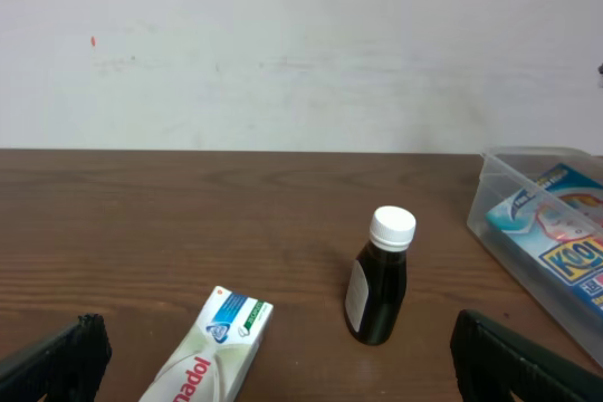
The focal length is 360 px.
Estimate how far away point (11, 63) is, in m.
0.532
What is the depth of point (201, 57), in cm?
54.2
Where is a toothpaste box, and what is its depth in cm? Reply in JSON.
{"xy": [203, 372], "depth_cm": 23.4}
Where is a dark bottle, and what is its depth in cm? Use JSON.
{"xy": [376, 285], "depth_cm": 26.6}
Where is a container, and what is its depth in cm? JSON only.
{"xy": [518, 176], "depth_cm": 35.1}
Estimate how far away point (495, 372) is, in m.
0.077
